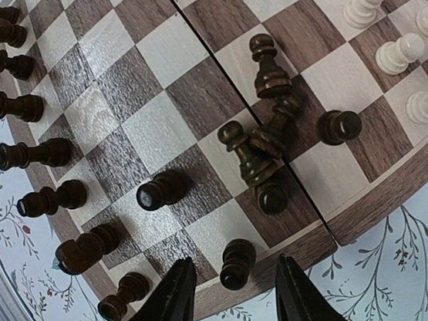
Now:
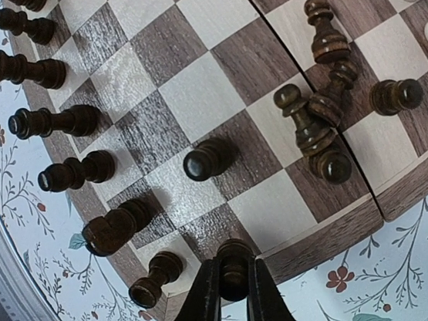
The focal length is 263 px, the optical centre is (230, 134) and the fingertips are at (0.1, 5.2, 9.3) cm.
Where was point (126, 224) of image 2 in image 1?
[95, 247]
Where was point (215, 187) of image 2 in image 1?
[173, 214]
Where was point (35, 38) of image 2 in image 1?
[15, 74]
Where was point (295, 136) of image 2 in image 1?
[240, 168]
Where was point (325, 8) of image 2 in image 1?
[268, 45]
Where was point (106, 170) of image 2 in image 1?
[78, 198]
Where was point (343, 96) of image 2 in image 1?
[286, 129]
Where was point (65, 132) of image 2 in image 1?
[42, 163]
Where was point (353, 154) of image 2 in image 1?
[300, 183]
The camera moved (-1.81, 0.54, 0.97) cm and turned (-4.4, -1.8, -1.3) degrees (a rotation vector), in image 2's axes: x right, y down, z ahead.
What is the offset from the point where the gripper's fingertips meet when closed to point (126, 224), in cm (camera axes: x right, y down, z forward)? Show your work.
In image 1: (95, 247)
Lens distortion: too large to triangulate
Estimated depth ≈ 10.5 cm
Right of the camera ≈ -4.5 cm
Down from the camera ≈ 4.0 cm
From the fingertips = (right, down, depth) - fingertips = (-4.5, 4.0, 10.5) - (0.1, 5.2, 9.3) = (-4.6, -1.2, 1.2) cm
Would closing now pinch that exact spot? no
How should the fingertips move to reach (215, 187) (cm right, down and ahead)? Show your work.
In image 1: (173, 214)
Lens distortion: too large to triangulate
Estimated depth ≈ 11.6 cm
Right of the camera = (x - centre x) × depth / focal length = (215 - 230) × 11.6 / 263 = -0.7 cm
Down from the camera = (y - centre y) × depth / focal length = (187 - 134) × 11.6 / 263 = 2.3 cm
From the fingertips = (right, down, depth) - fingertips = (-0.7, 2.3, 11.6) - (0.1, 5.2, 9.3) = (-0.8, -2.9, 2.3) cm
Would closing now pinch that exact spot? no
